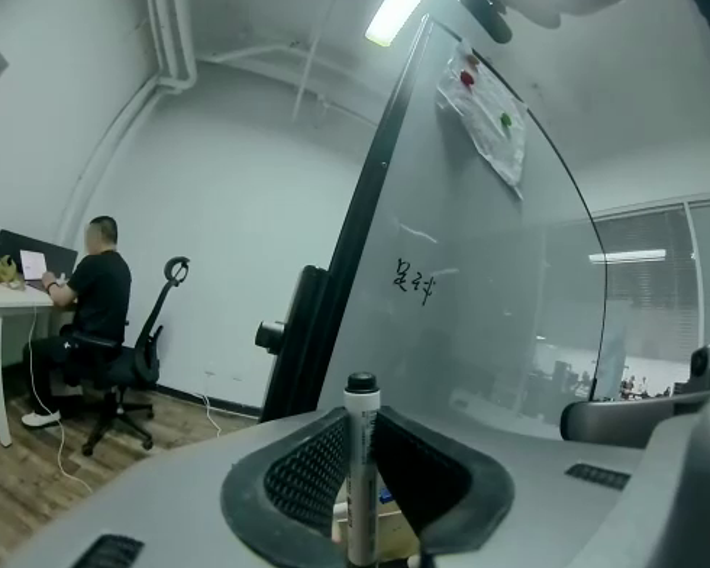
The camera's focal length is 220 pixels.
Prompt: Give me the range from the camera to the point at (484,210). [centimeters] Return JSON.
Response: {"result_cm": 24.3}

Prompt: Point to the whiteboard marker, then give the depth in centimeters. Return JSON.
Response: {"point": [361, 475], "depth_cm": 8.9}

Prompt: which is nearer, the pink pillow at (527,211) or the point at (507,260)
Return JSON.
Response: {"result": null}

